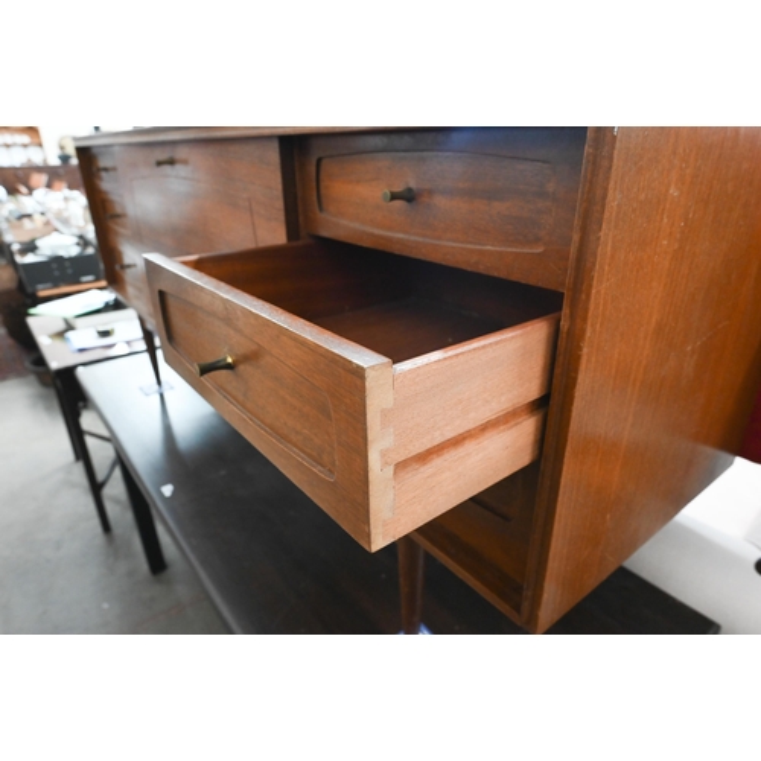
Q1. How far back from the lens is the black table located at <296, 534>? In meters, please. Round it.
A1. Maybe 1.41 m.

